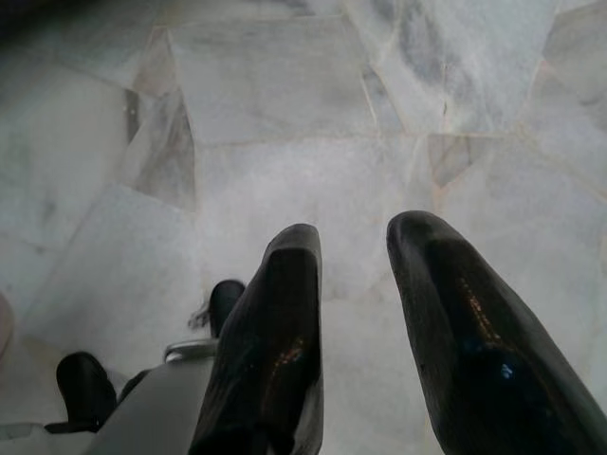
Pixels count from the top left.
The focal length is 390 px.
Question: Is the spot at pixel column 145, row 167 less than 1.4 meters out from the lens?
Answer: yes

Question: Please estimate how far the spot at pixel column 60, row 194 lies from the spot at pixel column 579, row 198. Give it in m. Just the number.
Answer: 0.911

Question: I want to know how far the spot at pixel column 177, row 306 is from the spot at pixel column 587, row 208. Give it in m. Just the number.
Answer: 0.728

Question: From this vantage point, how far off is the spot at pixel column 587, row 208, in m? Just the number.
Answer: 0.675

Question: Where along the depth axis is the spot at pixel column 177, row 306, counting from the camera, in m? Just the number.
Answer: 0.629

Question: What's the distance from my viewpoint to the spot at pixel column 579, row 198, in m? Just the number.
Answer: 0.677

